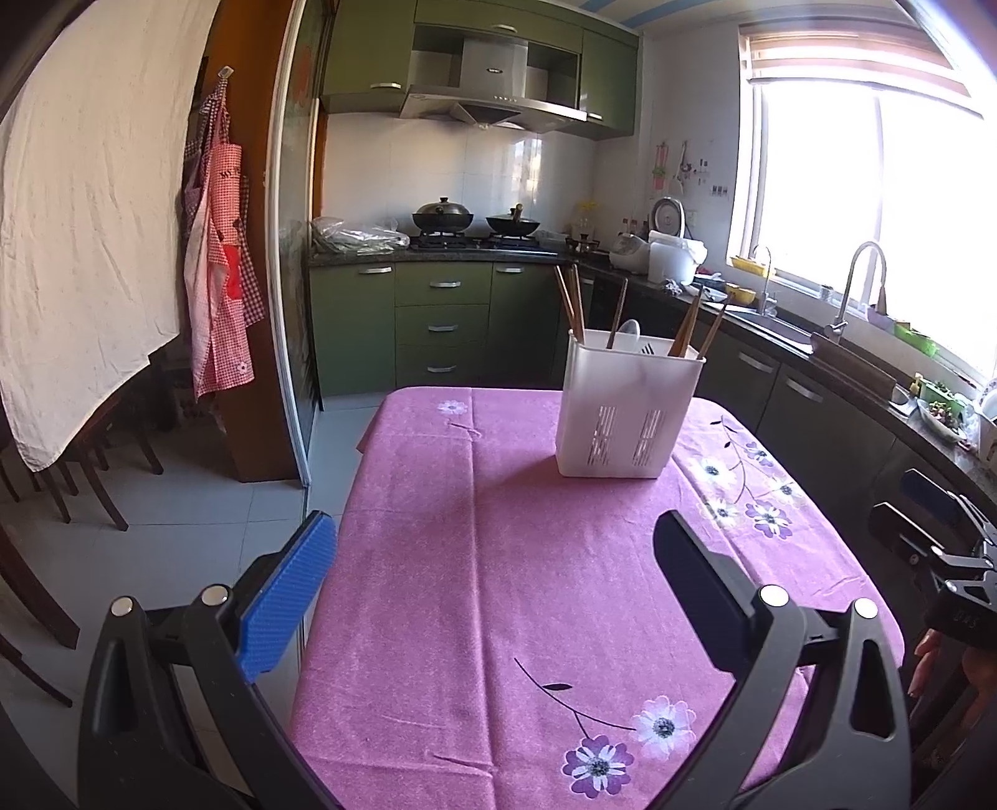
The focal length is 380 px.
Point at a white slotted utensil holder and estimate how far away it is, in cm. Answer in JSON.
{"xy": [629, 407], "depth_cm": 37.8}
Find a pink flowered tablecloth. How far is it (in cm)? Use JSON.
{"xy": [529, 591], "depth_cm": 29.0}
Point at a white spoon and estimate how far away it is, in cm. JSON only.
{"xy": [629, 334], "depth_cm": 40.0}
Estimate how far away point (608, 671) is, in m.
0.223
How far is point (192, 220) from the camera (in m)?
0.752
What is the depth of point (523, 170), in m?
2.044
